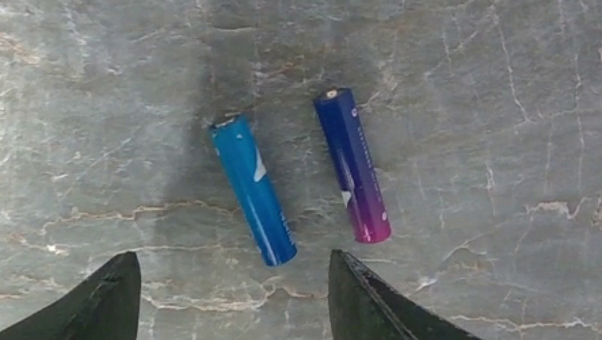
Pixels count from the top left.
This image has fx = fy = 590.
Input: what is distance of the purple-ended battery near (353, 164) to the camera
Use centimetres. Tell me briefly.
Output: The depth is 15.7cm.
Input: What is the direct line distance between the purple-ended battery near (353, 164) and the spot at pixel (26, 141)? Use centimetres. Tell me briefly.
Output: I get 8.7cm.
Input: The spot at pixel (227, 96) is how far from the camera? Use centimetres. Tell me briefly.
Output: Somewhere near 15.5cm.
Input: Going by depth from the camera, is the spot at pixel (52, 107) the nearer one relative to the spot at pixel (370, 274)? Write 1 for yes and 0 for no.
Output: 0
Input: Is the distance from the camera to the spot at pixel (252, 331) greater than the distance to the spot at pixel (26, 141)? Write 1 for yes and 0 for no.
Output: 1
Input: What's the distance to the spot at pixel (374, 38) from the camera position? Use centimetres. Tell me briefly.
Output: About 15.6cm from the camera.
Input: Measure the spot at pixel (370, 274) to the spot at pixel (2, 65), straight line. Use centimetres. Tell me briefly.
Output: That's roughly 10.5cm.
